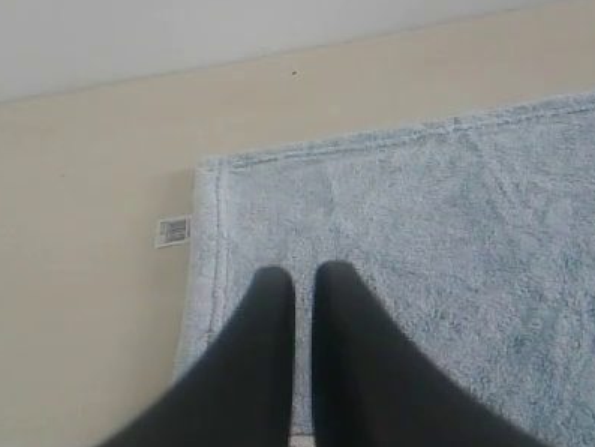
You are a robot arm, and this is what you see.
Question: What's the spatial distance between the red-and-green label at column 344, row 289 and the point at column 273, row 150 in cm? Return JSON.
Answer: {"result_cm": null}

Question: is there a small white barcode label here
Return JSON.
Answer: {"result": true}

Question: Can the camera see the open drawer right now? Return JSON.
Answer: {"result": false}

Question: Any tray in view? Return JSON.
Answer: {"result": false}

